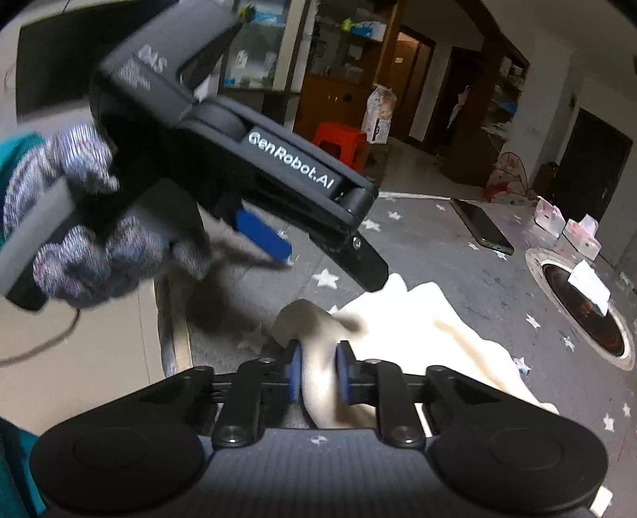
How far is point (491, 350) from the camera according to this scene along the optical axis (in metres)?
0.20

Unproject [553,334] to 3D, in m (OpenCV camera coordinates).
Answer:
(0.288, 0.071, 0.272)

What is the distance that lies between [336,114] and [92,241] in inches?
88.68

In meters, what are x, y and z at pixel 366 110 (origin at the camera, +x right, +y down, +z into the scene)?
(0.375, -1.279, 2.013)

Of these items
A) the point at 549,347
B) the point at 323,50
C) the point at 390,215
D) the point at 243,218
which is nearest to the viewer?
the point at 243,218

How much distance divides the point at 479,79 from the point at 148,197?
414.3 cm

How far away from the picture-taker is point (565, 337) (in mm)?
272

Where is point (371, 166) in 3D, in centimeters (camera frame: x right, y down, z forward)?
(44.4, -91.1, 232.6)

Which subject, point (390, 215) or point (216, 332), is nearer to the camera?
point (216, 332)

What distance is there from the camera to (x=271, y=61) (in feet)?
4.25

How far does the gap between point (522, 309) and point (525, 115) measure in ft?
14.30

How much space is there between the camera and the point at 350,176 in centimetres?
9.9

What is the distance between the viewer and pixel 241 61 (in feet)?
4.02

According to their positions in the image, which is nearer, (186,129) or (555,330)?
(186,129)

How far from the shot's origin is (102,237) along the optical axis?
0.10 metres

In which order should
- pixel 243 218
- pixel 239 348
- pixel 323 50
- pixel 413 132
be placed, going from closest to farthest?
pixel 239 348
pixel 243 218
pixel 323 50
pixel 413 132

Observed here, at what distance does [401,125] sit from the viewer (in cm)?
446.4

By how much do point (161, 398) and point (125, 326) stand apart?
3.536 feet

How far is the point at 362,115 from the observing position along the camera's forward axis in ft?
6.82

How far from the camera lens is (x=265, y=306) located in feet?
0.72

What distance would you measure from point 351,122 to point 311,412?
2.33 m

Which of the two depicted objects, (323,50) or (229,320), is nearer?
(229,320)

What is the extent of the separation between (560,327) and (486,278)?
132mm
